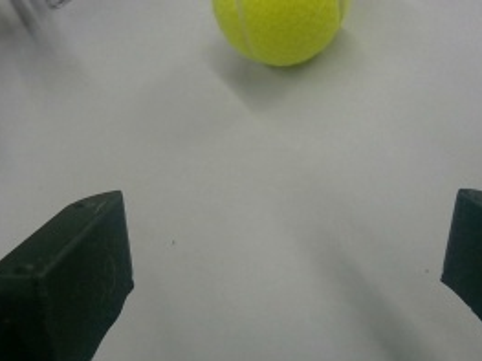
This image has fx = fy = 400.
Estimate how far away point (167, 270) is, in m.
0.18
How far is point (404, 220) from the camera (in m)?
0.17
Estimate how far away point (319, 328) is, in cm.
15.6
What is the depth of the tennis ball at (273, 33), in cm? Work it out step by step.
Physical size ≈ 5.3 cm
Edge pixels: (224, 33), (336, 33)
Size in pixels = 336 - 224 = 112 px
Distance = focal length × physical size / size in pixels = 400 × 5.3 / 112 = 18.9 cm
